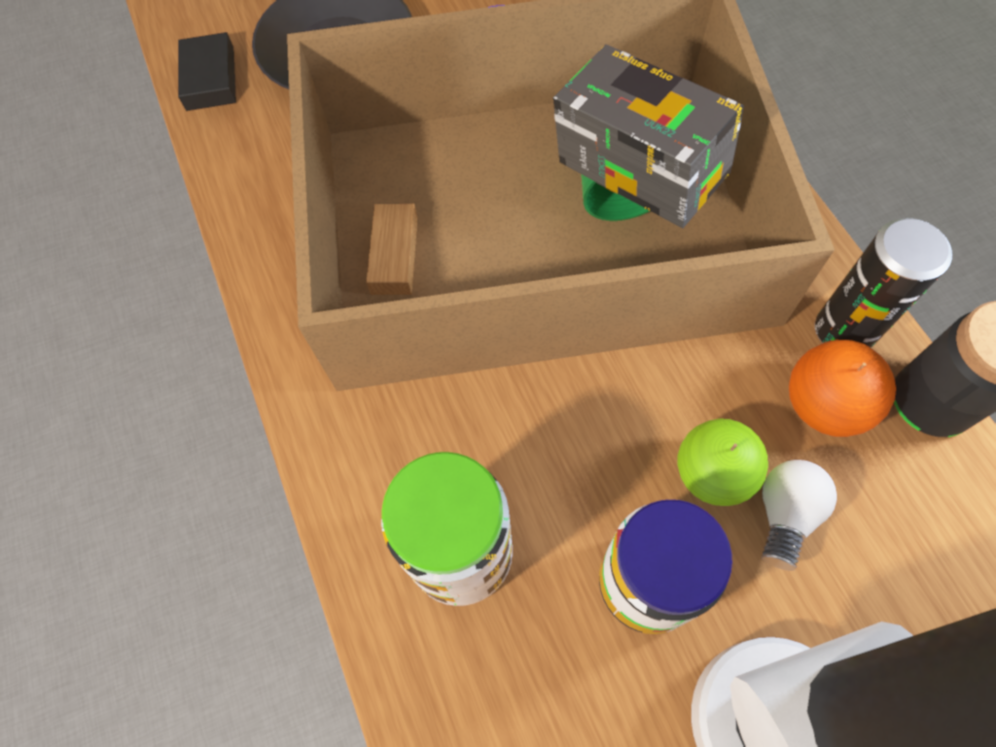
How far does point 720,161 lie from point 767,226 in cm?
9.3

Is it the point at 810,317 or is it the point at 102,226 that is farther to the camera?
the point at 102,226

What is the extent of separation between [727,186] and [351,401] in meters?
0.412

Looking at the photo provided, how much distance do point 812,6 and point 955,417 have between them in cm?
169.8

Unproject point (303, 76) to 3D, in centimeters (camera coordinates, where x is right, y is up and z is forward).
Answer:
(-17.2, 26.4, 65.8)

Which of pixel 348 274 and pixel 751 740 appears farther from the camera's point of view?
pixel 348 274

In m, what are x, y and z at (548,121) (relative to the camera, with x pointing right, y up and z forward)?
(0.052, 0.260, 0.763)

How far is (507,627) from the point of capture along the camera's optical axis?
564 millimetres

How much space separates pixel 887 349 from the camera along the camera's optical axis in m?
0.647

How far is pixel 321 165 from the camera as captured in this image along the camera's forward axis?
26.78 inches

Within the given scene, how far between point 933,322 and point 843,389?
1.144 m

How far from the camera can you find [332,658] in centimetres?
128.8

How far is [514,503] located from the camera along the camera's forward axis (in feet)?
1.978

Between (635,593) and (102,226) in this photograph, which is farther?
(102,226)

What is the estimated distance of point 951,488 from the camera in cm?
59.5

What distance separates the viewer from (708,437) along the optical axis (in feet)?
1.836

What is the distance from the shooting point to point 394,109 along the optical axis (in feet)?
2.457
